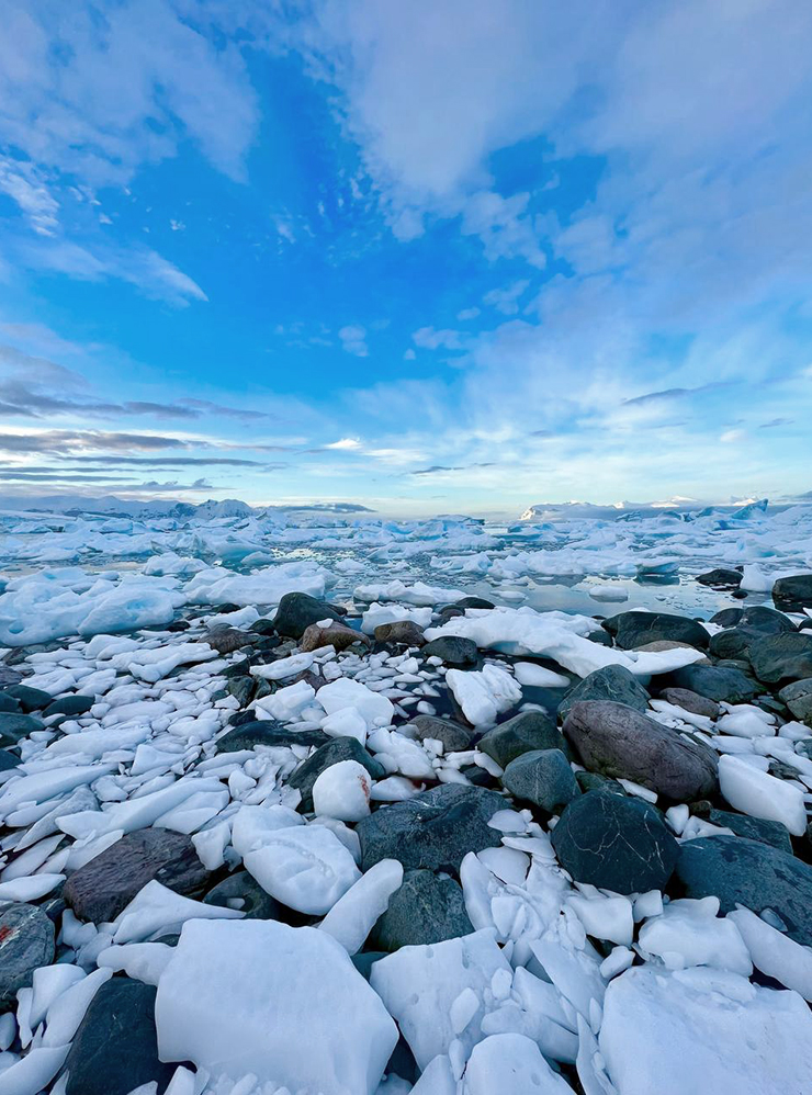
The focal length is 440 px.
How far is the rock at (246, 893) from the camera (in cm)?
179.7
